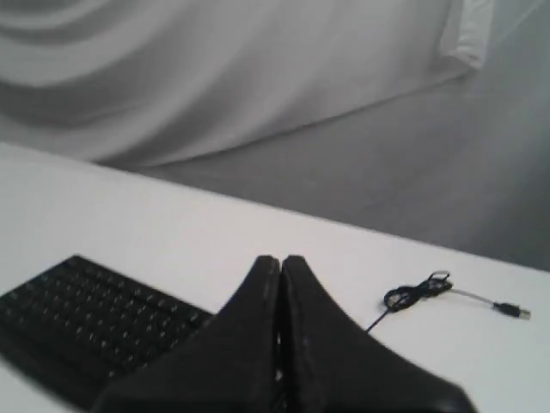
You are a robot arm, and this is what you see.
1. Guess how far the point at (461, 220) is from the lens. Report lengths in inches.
About 42.7 in from the camera.
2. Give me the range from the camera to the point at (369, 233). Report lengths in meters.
The depth is 0.706 m.
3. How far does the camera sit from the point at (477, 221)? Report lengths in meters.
About 1.068 m from the camera.
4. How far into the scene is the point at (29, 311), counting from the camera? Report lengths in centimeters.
The camera is 47.1 cm from the point at (29, 311).
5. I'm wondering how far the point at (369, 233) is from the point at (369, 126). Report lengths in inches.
Best guess: 18.1 in.
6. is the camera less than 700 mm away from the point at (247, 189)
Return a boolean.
False
